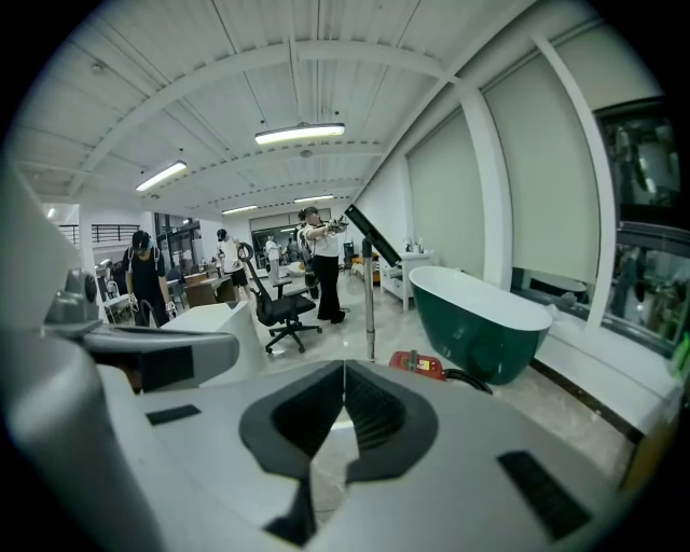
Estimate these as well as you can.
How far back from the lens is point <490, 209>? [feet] 3.8 feet.
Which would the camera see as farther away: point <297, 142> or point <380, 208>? Point <380, 208>.
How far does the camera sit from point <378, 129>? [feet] 7.1 feet.
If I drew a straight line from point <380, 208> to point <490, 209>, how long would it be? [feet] 9.5 feet.
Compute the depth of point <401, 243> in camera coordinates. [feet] 9.9 feet.
